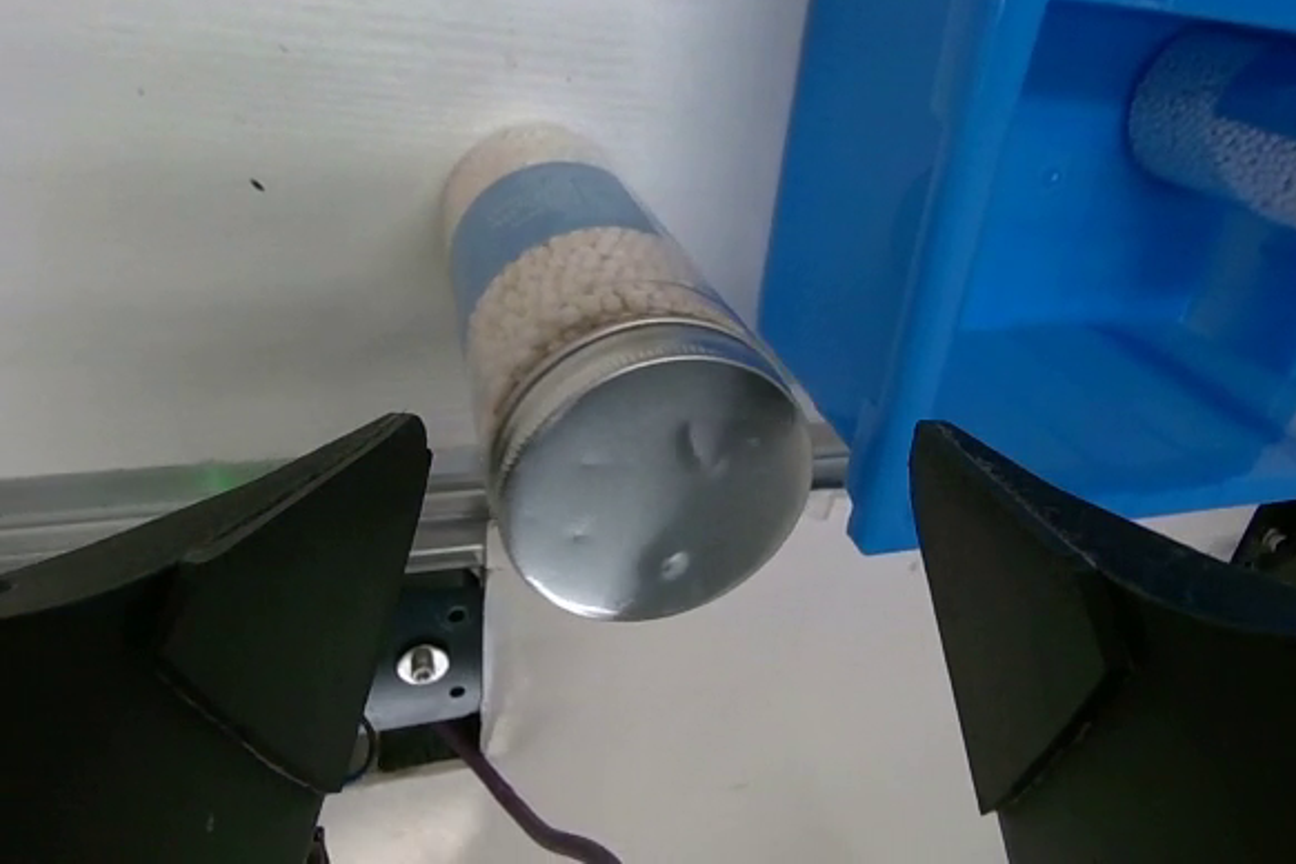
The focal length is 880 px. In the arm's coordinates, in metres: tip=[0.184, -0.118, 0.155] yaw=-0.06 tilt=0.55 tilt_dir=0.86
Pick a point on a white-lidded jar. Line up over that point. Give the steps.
White-lidded jar: at (645, 432)
Where the gripper would land: (663, 437)
Error right in the picture ~ -0.004 m
Error up in the picture ~ 0.005 m
Picture right, in the arm's axes = (cos(yaw), sin(yaw)) = (cos(-0.06), sin(-0.06)) = (0.998, -0.060)
Picture up, in the arm's axes = (-sin(yaw), cos(yaw)) = (0.060, 0.998)
Move = error right * picture right + error up * picture up = -0.004 * (0.998, -0.060) + 0.005 * (0.060, 0.998) = (-0.004, 0.005) m
New position = tip + move = (0.184, -0.118) + (-0.004, 0.005) = (0.180, -0.113) m
Distance to move = sqrt((-0.004)**2 + 0.005**2) = 0.006 m
Lined up before moving (within 0.02 m)? 0.006 < 0.02, so yes
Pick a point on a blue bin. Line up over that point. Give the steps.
Blue bin: at (916, 169)
Where the gripper would land: (663, 437)
Error right in the picture ~ 0.084 m
Error up in the picture ~ 0.024 m
Picture right, in the arm's axes = (cos(yaw), sin(yaw)) = (cos(-0.06), sin(-0.06)) = (0.998, -0.060)
Picture up, in the arm's axes = (-sin(yaw), cos(yaw)) = (0.060, 0.998)
Move = error right * picture right + error up * picture up = 0.084 * (0.998, -0.060) + 0.024 * (0.060, 0.998) = (0.085, 0.019) m
New position = tip + move = (0.184, -0.118) + (0.085, 0.019) = (0.269, -0.099) m
Distance to move = sqrt(0.085**2 + 0.019**2) = 0.087 m
Lined up before moving (within 0.02 m)? 0.087 >= 0.02, so no
